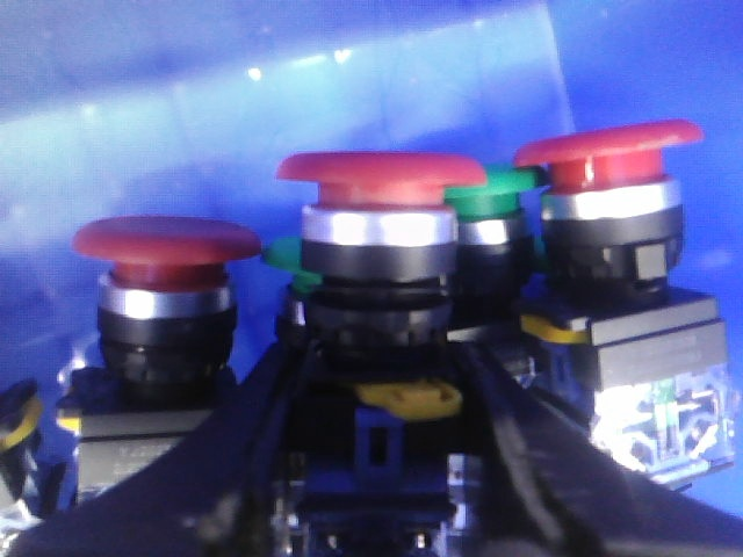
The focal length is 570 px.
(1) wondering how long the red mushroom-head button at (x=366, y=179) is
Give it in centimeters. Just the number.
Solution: 3.7
